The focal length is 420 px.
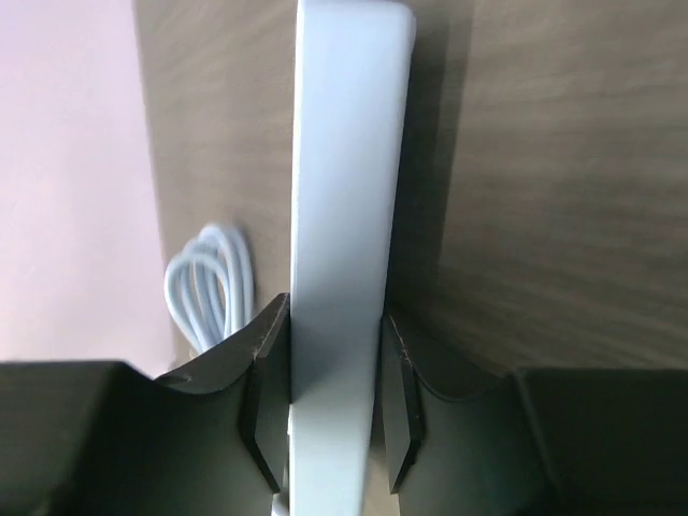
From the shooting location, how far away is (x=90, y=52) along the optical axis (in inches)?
19.13

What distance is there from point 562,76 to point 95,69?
560 mm

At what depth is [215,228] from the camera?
0.918 feet

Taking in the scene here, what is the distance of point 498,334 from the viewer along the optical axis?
11.3cm

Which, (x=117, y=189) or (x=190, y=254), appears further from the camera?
(x=117, y=189)

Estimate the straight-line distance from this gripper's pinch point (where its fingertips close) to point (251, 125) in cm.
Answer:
13.6

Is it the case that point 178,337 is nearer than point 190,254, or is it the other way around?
point 190,254

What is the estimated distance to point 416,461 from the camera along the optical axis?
79 mm

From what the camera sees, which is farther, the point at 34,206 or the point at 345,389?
the point at 34,206

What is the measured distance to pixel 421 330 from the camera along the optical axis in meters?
0.108

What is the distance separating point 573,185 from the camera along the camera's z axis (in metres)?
0.090

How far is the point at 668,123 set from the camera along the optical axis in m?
0.074

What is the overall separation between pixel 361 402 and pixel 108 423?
10.6cm

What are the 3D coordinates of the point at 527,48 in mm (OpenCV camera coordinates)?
(41, -47, 93)

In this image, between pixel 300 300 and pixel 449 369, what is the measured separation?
0.176 ft

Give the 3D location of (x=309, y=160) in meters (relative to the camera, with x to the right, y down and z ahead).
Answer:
(-0.009, -0.025, 0.109)

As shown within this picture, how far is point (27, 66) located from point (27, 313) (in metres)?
0.292

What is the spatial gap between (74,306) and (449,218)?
0.581 m

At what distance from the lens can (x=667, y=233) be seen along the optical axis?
77mm

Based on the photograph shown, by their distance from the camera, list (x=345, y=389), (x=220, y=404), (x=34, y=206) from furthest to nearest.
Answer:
(x=34, y=206) → (x=345, y=389) → (x=220, y=404)

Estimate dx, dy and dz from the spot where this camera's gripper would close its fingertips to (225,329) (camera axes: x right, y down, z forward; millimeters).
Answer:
(-75, 28, 121)

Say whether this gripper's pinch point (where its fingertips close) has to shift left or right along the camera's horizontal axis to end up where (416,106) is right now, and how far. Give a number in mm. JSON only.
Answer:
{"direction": "right", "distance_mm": 24}

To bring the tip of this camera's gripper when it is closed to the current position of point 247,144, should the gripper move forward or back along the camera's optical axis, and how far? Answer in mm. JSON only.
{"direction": "forward", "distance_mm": 94}

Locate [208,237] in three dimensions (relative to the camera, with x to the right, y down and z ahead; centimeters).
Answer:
(-9.2, -1.4, 28.2)

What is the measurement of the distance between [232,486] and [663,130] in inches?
3.93

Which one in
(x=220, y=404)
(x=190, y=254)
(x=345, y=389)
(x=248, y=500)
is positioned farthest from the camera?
(x=190, y=254)

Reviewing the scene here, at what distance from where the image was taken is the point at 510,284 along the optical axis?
107 mm
